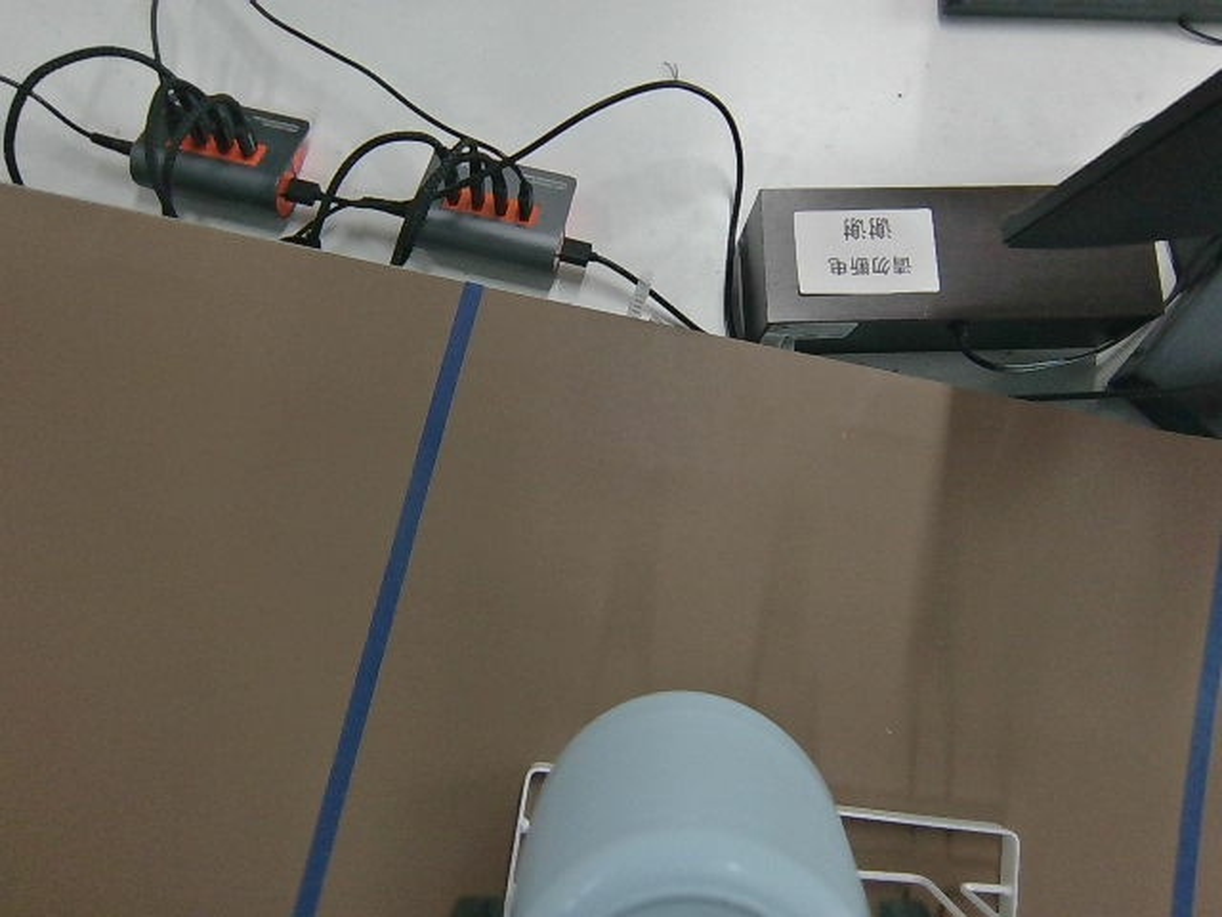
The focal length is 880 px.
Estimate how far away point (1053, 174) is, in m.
0.58
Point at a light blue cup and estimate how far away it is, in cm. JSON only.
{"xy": [680, 807], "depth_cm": 15.0}
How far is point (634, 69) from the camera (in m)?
0.59
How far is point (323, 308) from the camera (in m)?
0.45
